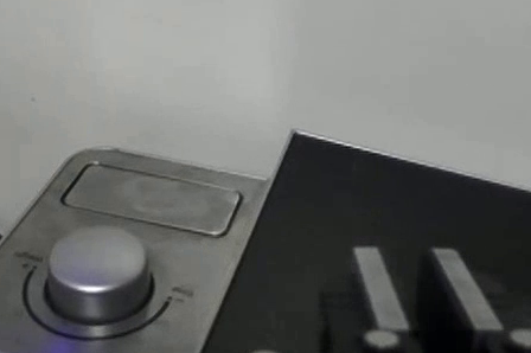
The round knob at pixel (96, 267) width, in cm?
3.1 cm

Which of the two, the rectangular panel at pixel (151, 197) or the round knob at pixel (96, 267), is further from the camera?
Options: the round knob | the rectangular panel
the rectangular panel

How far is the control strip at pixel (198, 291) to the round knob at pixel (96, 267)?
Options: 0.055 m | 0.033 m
0.033 m

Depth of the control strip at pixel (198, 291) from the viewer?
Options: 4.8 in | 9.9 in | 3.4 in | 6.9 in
9.9 in

